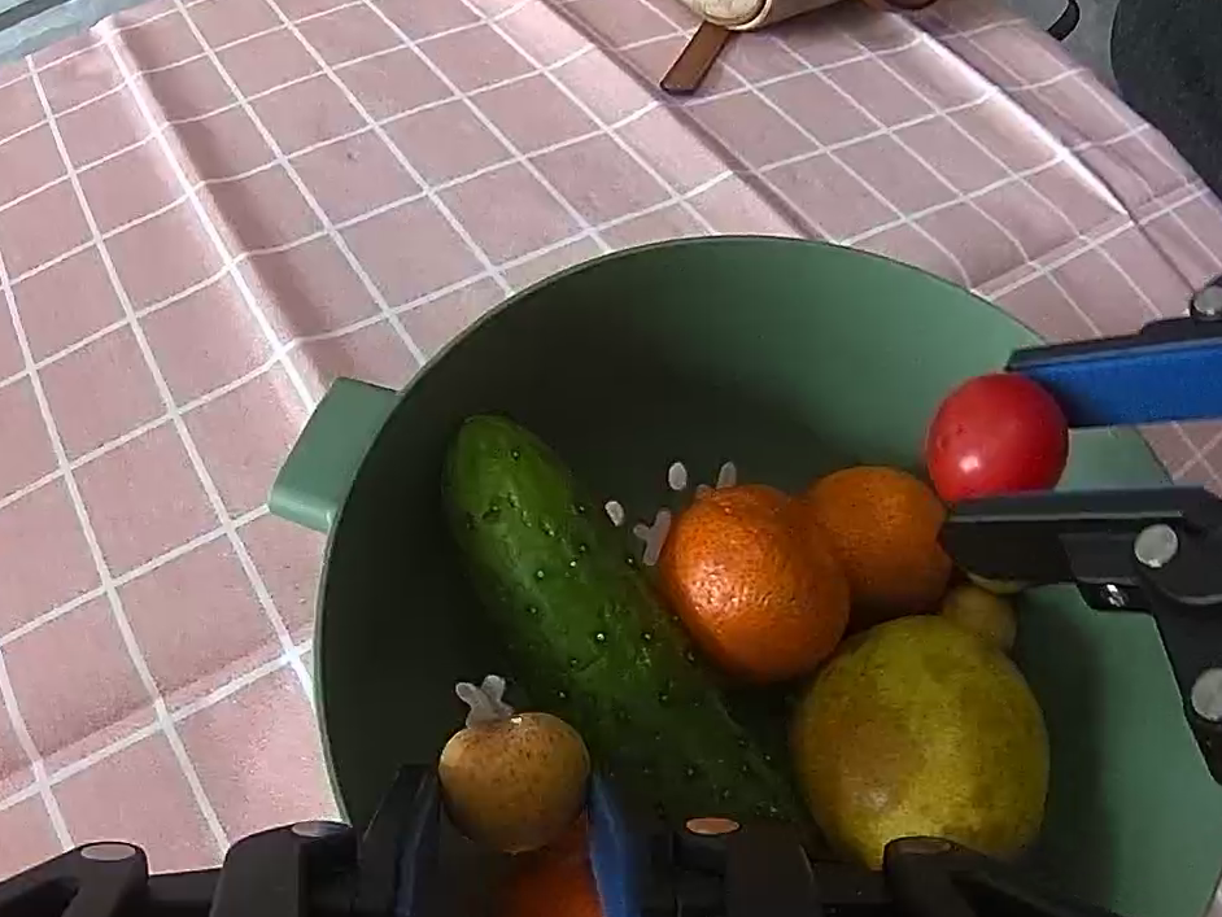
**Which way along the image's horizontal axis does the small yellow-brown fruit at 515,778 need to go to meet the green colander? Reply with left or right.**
Right

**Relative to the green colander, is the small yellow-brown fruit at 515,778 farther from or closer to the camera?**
Closer

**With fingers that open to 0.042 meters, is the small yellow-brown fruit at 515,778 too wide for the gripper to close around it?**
No

